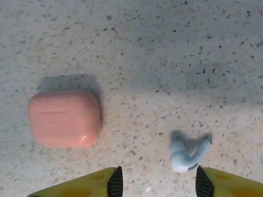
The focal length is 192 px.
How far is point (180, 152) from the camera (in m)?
0.143
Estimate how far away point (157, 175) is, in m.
0.151
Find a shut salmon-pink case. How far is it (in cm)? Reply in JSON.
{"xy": [64, 118], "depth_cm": 14.1}
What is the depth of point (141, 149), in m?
0.151
